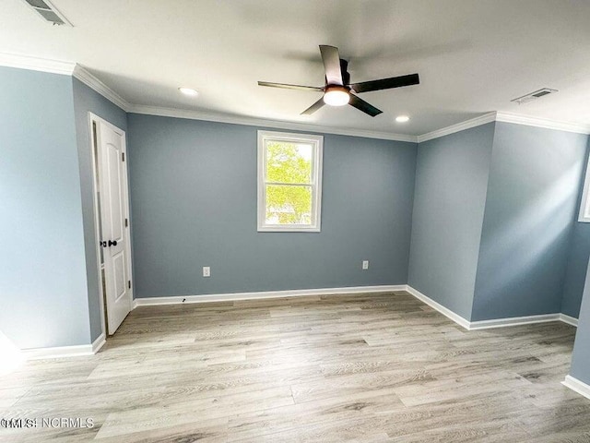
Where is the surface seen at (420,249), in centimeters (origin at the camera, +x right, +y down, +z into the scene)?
(190, 42, 358)

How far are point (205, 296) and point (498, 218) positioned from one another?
3679 millimetres

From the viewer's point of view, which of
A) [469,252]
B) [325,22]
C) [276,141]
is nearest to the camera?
[325,22]

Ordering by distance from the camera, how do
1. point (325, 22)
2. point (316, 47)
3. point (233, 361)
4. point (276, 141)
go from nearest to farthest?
1. point (325, 22)
2. point (316, 47)
3. point (233, 361)
4. point (276, 141)

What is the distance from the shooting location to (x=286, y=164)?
11.0 ft

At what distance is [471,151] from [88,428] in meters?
4.14

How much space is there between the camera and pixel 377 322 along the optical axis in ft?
9.27

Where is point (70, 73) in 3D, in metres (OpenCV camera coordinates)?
(-1.73, -1.14, 1.83)

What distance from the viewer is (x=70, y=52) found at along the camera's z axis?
167 centimetres

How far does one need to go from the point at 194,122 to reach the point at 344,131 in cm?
199

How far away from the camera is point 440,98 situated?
220cm

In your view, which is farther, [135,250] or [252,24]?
[135,250]

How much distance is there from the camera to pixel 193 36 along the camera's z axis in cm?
146

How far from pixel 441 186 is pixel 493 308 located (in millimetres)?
1592

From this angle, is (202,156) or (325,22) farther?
(202,156)

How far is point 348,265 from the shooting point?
3.63 m

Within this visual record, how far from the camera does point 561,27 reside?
4.07ft

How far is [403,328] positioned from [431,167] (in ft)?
7.25

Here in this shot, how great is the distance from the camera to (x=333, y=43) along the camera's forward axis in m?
1.46

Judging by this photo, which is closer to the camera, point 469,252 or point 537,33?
point 537,33

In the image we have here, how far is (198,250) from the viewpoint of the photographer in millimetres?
3131

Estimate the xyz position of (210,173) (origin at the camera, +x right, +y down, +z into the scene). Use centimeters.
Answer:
(-108, -62, 305)

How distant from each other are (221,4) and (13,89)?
1838mm
